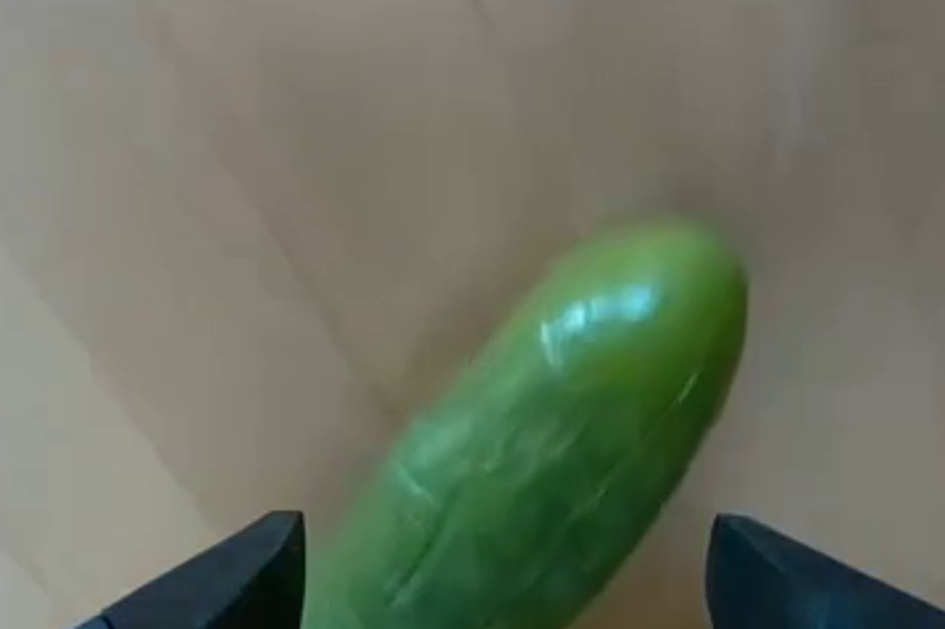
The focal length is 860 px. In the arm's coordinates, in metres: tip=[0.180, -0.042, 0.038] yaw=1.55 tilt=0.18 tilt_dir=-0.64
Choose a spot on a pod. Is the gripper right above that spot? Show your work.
Pod: pixel (519, 514)
Spot straight below the gripper: (516, 471)
Gap right in the image ≈ 0.001 m
Gap up in the image ≈ -0.007 m
Image right, in the arm's axes = (cos(yaw), sin(yaw)) = (cos(1.55), sin(1.55)) = (0.021, 1.000)
Image up, in the arm's axes = (-sin(yaw), cos(yaw)) = (-1.000, 0.021)
Move = gap right * image right + gap up * image up = 0.001 * (0.021, 1.000) + (-0.007) * (-1.000, 0.021) = (0.007, 0.001) m
Goal = tip + move = (0.180, -0.042) + (0.007, 0.001) = (0.187, -0.041) m
Distance to move = sqrt(0.007^2 + 0.001^2) = 0.007 m
Lined up (within 0.02 m)? 0.007 < 0.02, so yes
